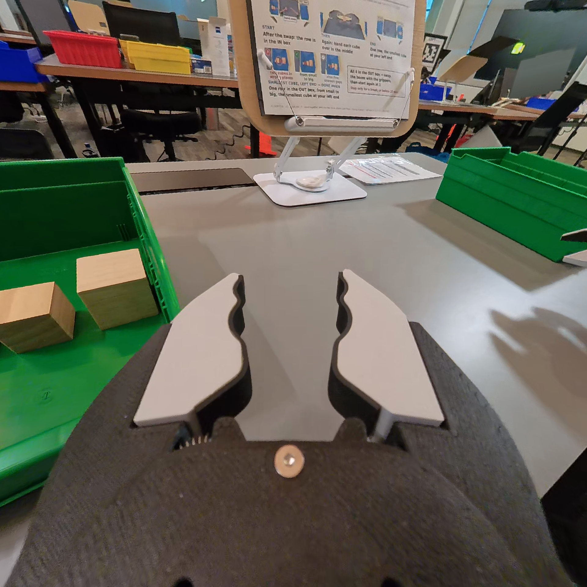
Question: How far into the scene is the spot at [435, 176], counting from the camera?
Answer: ~70.4 centimetres.

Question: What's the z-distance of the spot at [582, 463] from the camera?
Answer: ~23.0 centimetres.

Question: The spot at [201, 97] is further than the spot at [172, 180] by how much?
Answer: ~99.1 centimetres.

